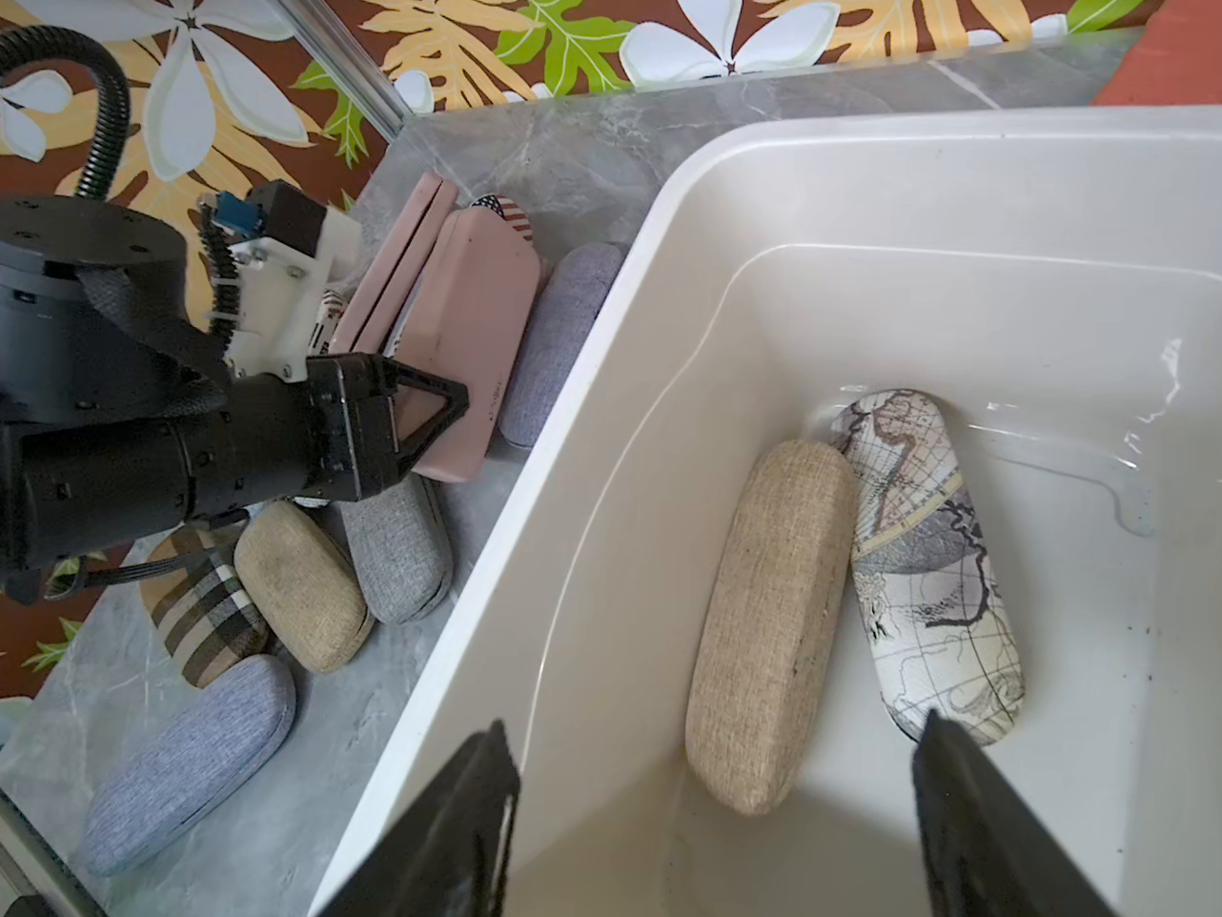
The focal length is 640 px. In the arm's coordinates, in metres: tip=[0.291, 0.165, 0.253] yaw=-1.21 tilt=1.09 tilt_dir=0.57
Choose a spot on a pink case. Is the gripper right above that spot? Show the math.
Pink case: pixel (471, 301)
Where the gripper would land: (898, 828)
Gap right in the image ≈ -0.215 m
Gap up in the image ≈ 0.270 m
Image right, in the arm's axes = (cos(yaw), sin(yaw)) = (cos(-1.21), sin(-1.21)) = (0.353, -0.936)
Image up, in the arm's axes = (-sin(yaw), cos(yaw)) = (0.936, 0.353)
Move = gap right * image right + gap up * image up = -0.215 * (0.353, -0.936) + 0.270 * (0.936, 0.353) = (0.177, 0.297) m
Target = tip + move = (0.291, 0.165) + (0.177, 0.297) = (0.468, 0.462) m
Distance to move = sqrt(0.177^2 + 0.297^2) = 0.346 m
Lined up (within 0.02 m)? 0.346 >= 0.02, so no
